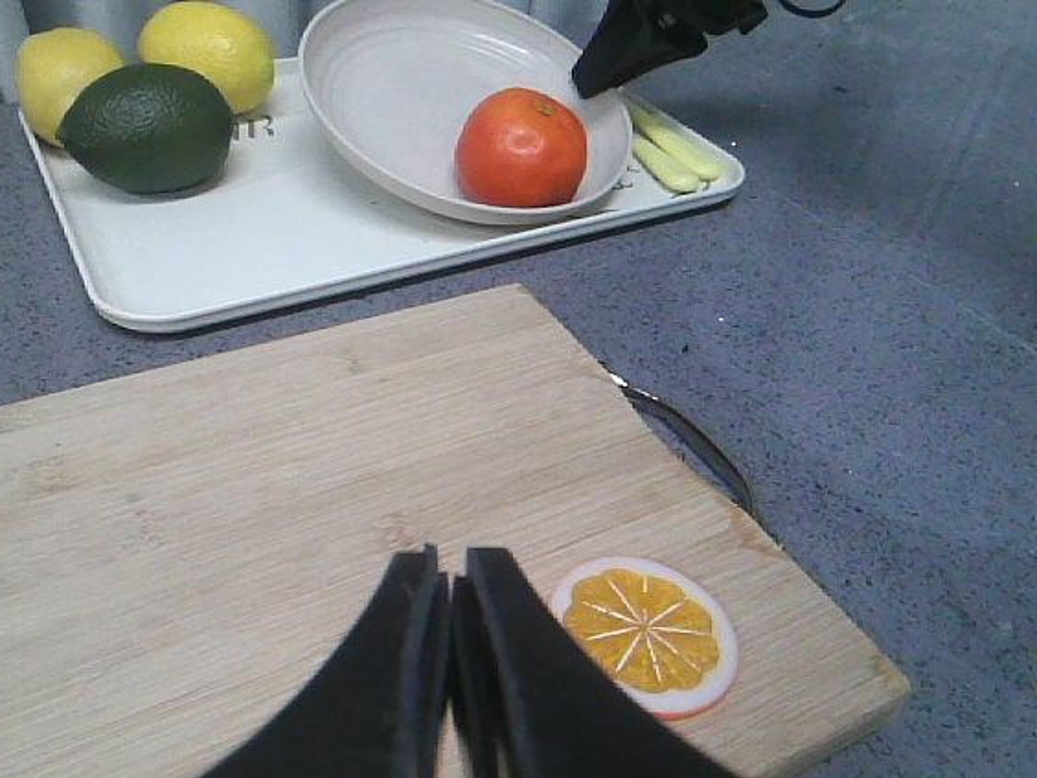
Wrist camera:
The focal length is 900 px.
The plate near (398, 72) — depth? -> approx. 56.5 centimeters
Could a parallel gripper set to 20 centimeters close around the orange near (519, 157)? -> yes
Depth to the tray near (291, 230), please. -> approx. 47.9 centimeters
